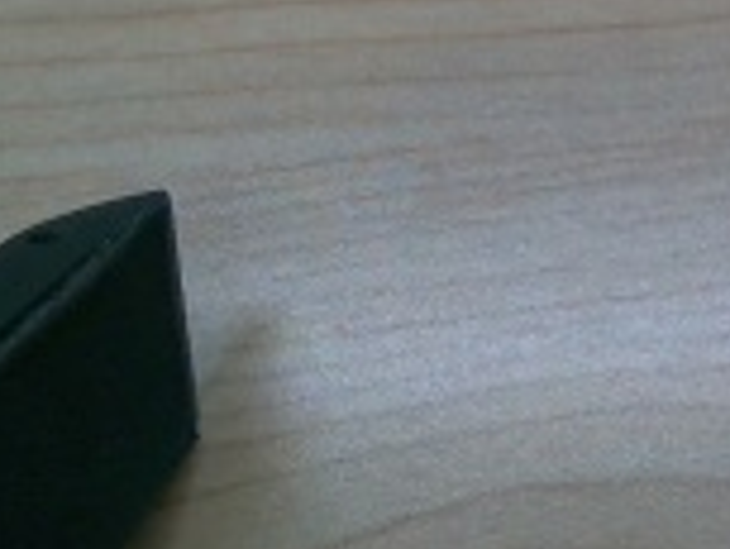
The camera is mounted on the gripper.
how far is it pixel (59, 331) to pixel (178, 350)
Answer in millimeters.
Approximately 16 millimeters.
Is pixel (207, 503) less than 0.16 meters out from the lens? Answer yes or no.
Yes
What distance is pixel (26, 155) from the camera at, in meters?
About 0.122 meters from the camera.
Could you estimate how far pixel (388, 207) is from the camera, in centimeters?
It's roughly 11.1 centimeters from the lens.
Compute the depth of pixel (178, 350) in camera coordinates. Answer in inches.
Its depth is about 3.5 inches.
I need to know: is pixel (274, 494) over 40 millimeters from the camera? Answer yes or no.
Yes
